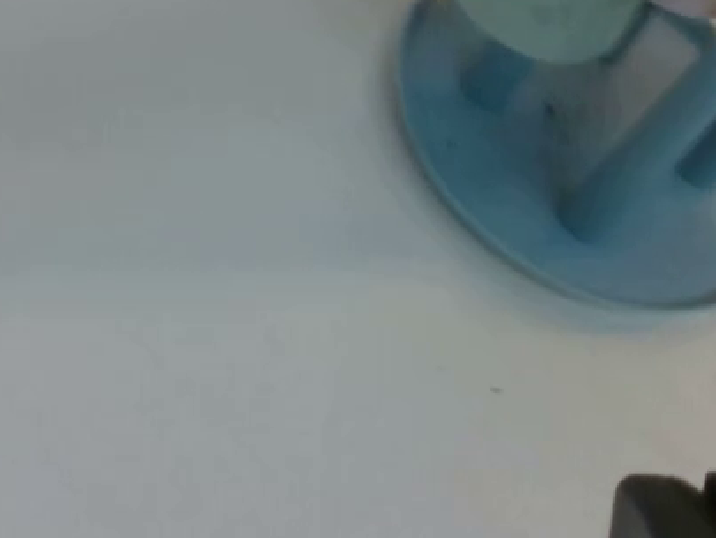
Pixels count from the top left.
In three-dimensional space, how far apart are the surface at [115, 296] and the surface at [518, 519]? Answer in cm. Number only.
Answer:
16.4
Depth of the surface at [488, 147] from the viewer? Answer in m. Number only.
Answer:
0.457
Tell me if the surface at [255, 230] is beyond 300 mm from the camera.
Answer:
Yes
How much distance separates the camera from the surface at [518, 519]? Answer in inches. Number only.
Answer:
15.1
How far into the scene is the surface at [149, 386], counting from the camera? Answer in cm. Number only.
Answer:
36.4
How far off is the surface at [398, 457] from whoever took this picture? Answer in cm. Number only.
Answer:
38.0
